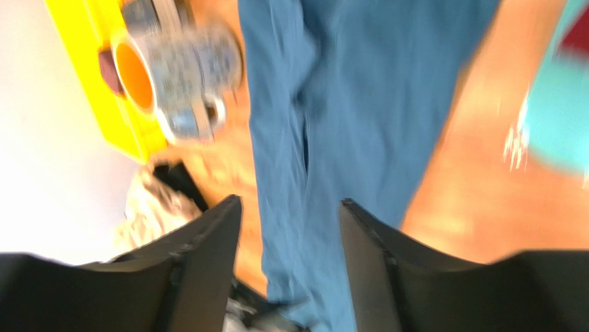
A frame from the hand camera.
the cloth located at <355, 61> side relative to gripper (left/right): Right.
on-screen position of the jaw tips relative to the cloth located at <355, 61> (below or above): Below.
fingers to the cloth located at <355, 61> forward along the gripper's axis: 15.5 cm.
